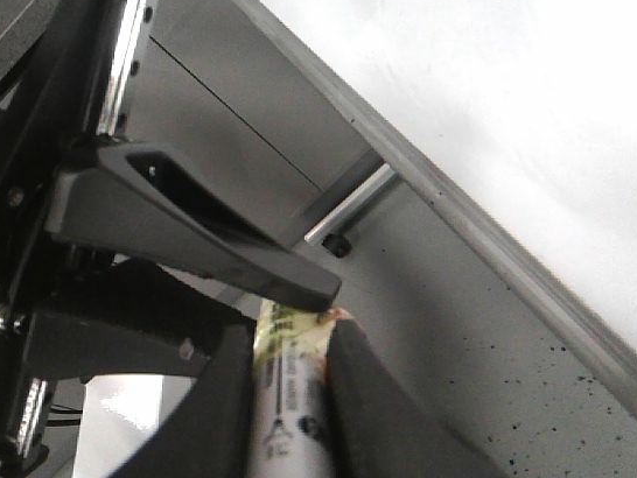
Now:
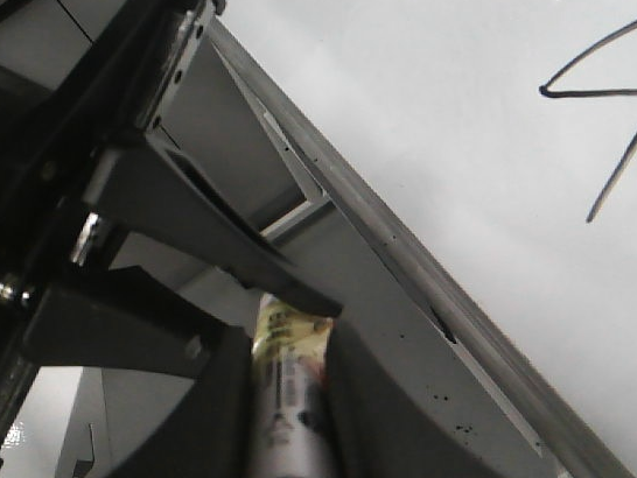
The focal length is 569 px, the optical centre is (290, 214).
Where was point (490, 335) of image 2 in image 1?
[555, 293]
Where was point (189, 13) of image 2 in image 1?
moved
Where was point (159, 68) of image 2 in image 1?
moved
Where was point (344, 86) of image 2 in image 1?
[369, 36]
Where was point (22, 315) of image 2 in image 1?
moved
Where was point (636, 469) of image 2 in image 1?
out of view
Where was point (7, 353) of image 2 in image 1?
moved
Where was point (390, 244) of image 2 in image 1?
[437, 202]
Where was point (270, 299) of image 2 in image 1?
moved
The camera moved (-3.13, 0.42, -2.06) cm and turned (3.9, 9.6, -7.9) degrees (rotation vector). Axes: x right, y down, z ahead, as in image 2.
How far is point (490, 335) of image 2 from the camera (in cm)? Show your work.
Same point in image 1: (555, 293)
Lens distortion: small
Corrected for the turn = (555, 293) rotated by (-3.9, -9.6, 7.9) degrees = (434, 355)
Parallax in x = 434 − 490 = -56 px
Pixels from centre = 434 − 290 = 144 px
Depth = (focal length × move right − pixels from centre × move ahead) / parallax = (569 × (-3.13) − 144 × (-2.06)) / (-56) = (-1780.97 − (-296.64)) / (-56) = -1484.33 / (-56) = 26.5 cm
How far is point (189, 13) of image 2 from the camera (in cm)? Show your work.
Same point in image 1: it moved, so can't triangulate
Depth ≈ 16.9 cm
